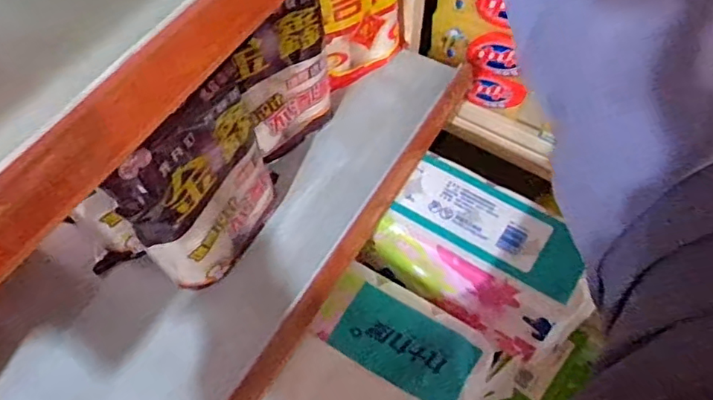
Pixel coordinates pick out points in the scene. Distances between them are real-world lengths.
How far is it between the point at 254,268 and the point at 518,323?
0.30 m

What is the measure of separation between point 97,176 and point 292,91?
13.08 inches

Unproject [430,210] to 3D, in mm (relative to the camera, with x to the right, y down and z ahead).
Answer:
(88, 13, 659)

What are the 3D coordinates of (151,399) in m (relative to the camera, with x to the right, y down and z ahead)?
(-0.187, 0.183, 0.506)

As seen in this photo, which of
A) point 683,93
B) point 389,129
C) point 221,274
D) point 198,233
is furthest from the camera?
point 389,129

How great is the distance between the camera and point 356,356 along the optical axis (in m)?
0.66

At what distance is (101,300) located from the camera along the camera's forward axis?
552mm

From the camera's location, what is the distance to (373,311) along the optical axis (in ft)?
2.21

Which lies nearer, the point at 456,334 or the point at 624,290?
the point at 624,290

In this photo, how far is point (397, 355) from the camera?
65.4 centimetres

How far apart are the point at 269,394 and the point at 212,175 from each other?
9.63 inches

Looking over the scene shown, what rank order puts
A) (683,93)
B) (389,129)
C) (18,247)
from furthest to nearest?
(389,129) → (18,247) → (683,93)

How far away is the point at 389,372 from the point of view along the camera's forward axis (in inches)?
25.55

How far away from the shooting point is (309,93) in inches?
24.26

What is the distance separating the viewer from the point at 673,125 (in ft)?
0.74

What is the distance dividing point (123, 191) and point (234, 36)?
5.72 inches

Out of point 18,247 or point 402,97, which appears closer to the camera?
point 18,247

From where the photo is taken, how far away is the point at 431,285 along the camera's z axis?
71.7 cm

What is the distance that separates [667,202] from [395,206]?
44.8 centimetres

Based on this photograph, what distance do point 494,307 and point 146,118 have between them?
465 millimetres

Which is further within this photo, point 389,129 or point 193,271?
point 389,129

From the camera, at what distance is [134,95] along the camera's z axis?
299mm

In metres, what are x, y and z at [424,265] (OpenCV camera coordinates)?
(0.082, 0.078, 0.665)
